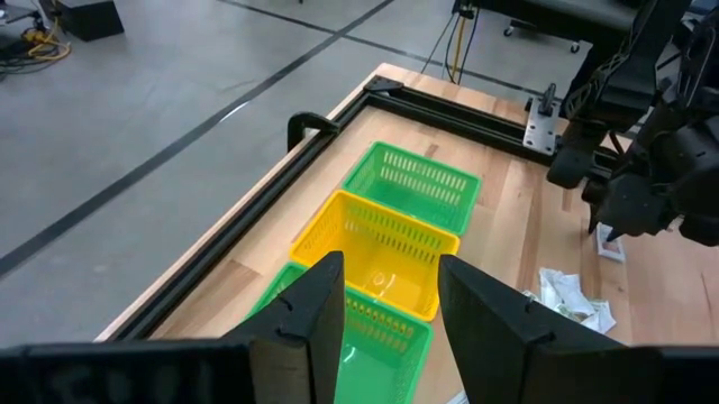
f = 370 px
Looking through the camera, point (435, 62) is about 279.1 cm away.
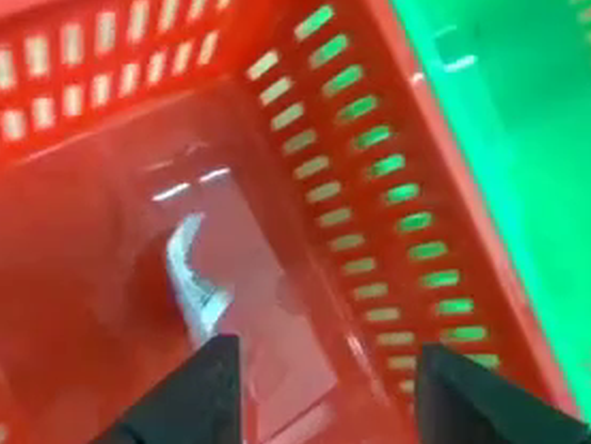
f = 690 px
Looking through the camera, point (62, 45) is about 13.1 cm away.
